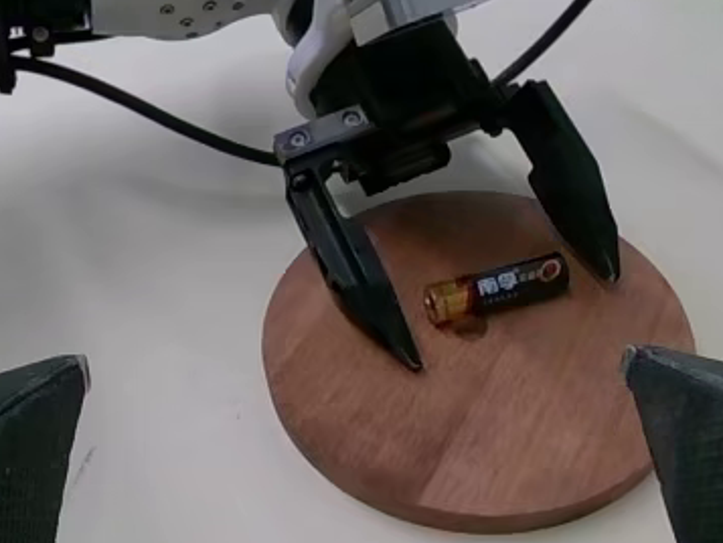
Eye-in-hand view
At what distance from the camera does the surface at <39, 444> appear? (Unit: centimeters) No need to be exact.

It's roughly 8 cm from the lens.

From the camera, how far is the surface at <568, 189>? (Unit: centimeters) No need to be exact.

Its depth is about 29 cm.

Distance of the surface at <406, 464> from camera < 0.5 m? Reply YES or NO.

YES

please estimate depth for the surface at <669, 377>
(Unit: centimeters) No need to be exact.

I'd say 10 cm.

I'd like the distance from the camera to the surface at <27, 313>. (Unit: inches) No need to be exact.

Depth: 11 in.

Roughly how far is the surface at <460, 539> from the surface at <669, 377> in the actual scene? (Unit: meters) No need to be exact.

That's roughly 0.15 m.

